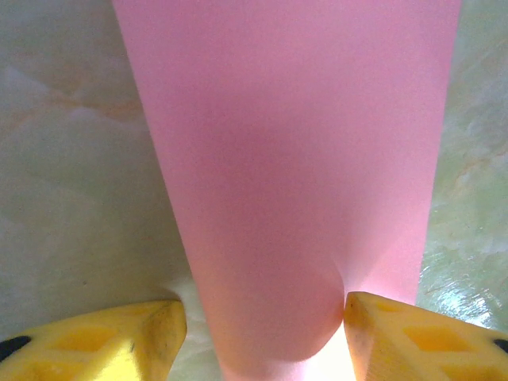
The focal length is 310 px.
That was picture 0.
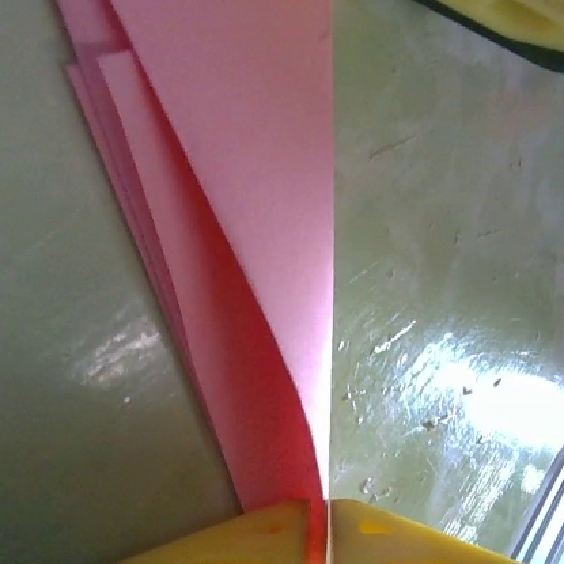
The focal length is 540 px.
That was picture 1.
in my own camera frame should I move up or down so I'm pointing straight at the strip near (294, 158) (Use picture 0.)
That's a move up.
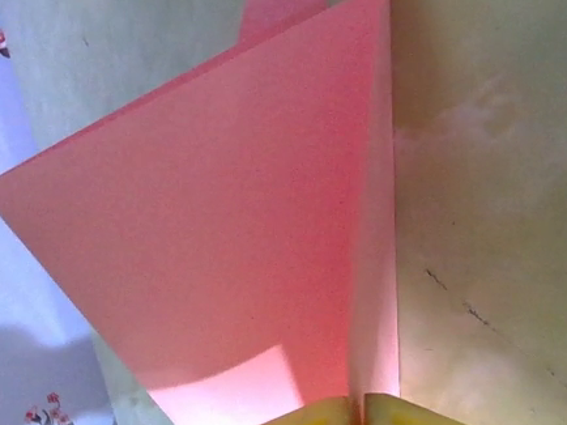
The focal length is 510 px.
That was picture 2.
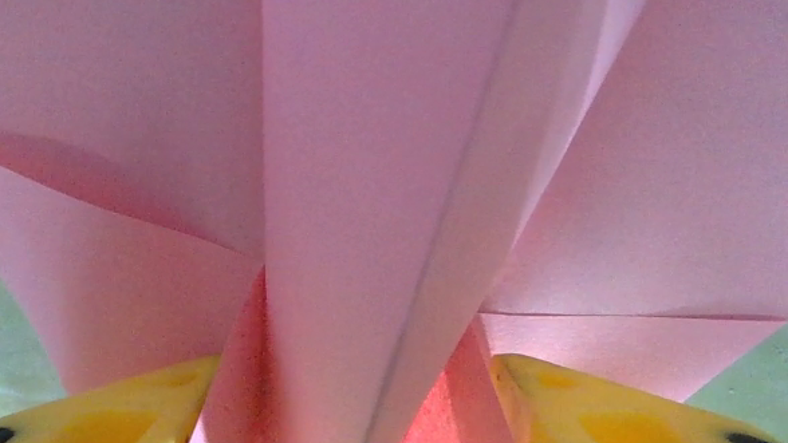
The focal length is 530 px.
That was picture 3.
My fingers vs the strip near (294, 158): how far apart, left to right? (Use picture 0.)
Estimate: 0.9 centimeters right.
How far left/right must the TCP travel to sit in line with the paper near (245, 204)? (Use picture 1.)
It's 1.1 centimeters left.
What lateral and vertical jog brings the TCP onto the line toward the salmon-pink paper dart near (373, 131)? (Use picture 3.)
You'd go 0.1 centimeters right and 3.9 centimeters up.
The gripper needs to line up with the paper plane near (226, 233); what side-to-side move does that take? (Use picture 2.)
For the paper plane near (226, 233): 3.4 centimeters left.
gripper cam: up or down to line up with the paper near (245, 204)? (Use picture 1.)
In the picture, up.
